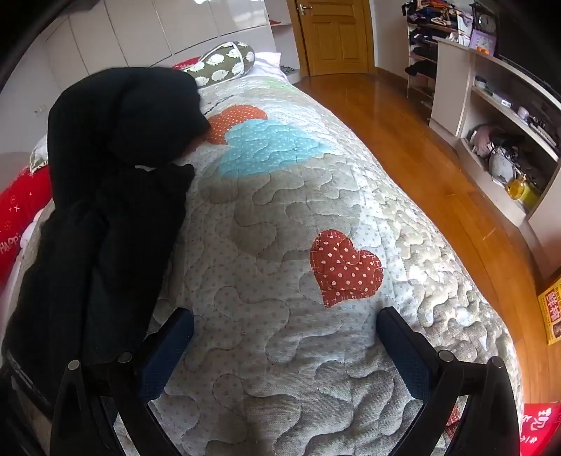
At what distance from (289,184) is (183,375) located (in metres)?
0.132

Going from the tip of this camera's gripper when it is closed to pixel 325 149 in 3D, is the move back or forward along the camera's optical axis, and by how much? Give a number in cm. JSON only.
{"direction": "forward", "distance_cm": 4.1}

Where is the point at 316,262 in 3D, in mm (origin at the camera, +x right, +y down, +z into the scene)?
(18, 7, 110)

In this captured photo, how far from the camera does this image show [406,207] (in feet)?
0.532

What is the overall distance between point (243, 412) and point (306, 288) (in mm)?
66

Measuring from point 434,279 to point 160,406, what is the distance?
0.176 meters

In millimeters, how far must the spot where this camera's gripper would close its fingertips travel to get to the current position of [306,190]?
77

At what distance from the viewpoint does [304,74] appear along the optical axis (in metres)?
1.918

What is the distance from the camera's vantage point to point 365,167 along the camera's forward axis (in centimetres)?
17.9

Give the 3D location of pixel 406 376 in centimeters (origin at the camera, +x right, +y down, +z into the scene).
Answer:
(5.0, 5.1, 6.5)

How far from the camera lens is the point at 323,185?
0.468ft

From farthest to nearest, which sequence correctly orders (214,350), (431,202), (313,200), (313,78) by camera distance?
1. (313,78)
2. (431,202)
3. (313,200)
4. (214,350)

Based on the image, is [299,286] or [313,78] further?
[313,78]

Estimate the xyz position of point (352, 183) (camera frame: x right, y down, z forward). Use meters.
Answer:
(0.052, -0.048, 0.149)

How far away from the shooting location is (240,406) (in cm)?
7.5

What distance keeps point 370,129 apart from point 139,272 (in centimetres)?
136.0

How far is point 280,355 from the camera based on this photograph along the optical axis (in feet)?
0.283

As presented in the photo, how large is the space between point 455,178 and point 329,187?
108.2 centimetres

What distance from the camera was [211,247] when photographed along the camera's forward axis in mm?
124

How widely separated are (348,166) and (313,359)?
14.5 centimetres

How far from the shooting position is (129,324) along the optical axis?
9.7cm

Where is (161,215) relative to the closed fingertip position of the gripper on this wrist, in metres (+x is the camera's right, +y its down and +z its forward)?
(-0.083, -0.059, 0.001)

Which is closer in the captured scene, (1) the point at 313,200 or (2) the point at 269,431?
(2) the point at 269,431

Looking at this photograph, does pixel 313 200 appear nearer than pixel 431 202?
Yes

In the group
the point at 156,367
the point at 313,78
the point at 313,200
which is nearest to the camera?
the point at 156,367

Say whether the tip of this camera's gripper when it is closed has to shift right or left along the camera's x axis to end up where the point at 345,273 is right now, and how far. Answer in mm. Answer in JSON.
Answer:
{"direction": "right", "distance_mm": 31}

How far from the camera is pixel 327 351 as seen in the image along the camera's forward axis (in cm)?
8.5
